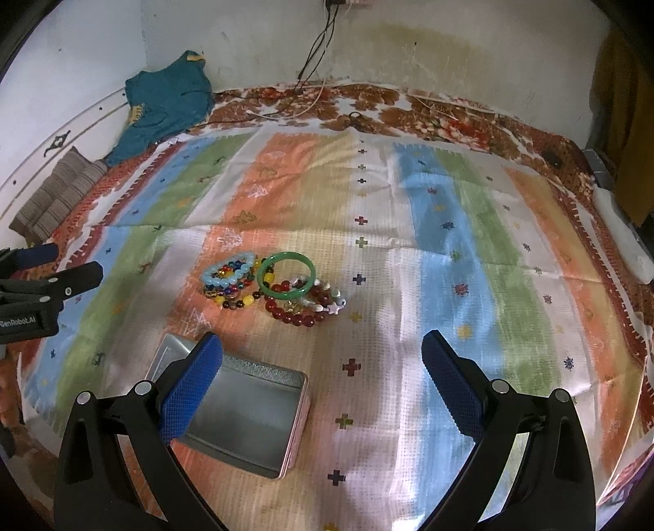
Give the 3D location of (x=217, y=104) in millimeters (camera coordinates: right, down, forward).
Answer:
(-415, -622, 746)

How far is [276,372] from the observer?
7.46 inches

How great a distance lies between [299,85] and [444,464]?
3.603 feet

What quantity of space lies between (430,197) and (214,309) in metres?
0.398

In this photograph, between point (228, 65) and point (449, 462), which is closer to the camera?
point (449, 462)

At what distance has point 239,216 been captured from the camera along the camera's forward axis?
39.2cm

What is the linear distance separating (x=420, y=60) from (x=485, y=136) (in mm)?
366

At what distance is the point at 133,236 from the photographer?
356 mm

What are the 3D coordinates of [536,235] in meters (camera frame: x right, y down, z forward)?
(0.430, -0.066, 0.379)

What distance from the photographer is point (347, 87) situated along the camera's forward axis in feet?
2.436

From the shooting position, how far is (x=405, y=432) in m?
0.192

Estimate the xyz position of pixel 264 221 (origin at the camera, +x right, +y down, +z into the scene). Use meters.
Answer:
(-0.096, -0.070, 0.378)

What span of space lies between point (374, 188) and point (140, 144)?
78.4 centimetres

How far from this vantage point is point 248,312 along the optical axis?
0.286m

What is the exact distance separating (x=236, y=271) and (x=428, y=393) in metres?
0.266

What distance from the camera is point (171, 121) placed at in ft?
2.117

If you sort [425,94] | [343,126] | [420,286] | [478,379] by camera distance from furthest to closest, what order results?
1. [425,94]
2. [343,126]
3. [420,286]
4. [478,379]

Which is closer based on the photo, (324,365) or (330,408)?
(330,408)

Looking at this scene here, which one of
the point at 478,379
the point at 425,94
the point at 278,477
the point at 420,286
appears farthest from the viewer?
the point at 425,94

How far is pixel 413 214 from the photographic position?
15.36 inches

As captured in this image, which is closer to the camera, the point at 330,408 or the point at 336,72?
the point at 330,408

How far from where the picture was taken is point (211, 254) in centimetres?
33.9

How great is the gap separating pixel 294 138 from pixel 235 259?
39.2 cm
